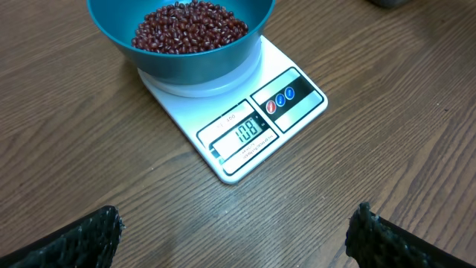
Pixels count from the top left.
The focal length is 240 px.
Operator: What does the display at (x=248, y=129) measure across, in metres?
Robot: 0.021 meters.
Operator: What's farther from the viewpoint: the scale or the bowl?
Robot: The scale.
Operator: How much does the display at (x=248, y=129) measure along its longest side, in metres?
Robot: 0.051 meters.
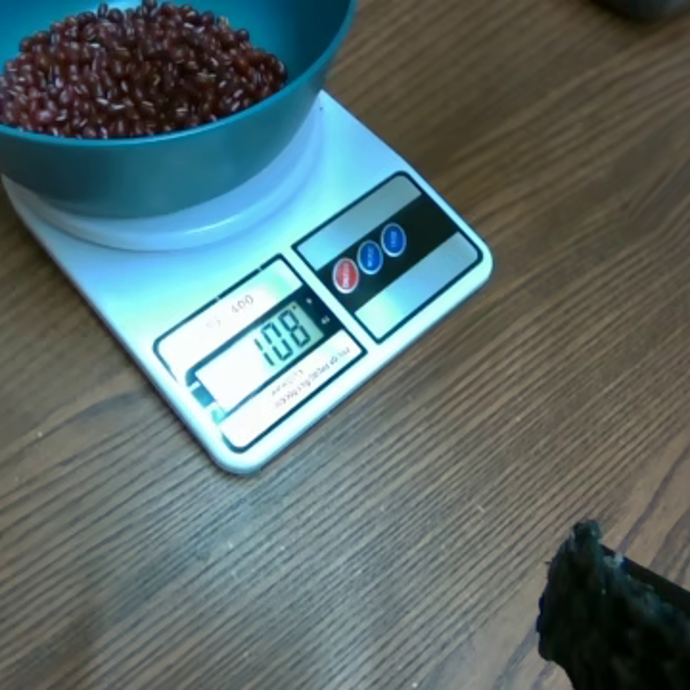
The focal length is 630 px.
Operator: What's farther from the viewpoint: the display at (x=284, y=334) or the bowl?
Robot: The display.
